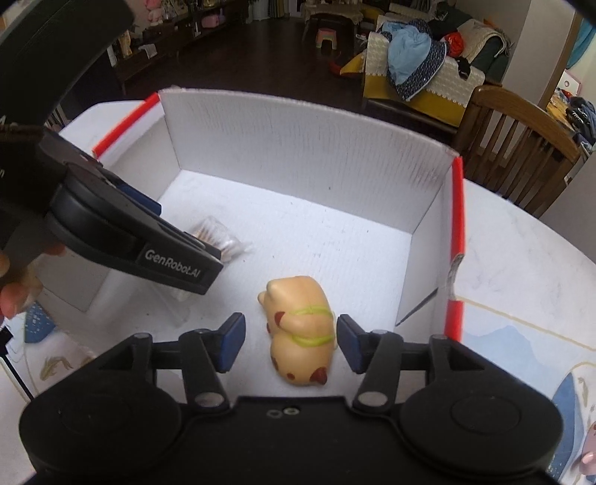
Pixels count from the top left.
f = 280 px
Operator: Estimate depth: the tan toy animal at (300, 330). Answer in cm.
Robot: Around 16.5 cm.
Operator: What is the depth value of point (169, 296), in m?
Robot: Around 0.221 m.
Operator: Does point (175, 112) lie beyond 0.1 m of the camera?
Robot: yes
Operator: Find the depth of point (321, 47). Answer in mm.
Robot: The camera is 2361 mm from point (321, 47).
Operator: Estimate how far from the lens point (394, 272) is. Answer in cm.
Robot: Somewhere near 24.1 cm.
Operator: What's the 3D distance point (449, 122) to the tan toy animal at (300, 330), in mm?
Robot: Just about 1732 mm.
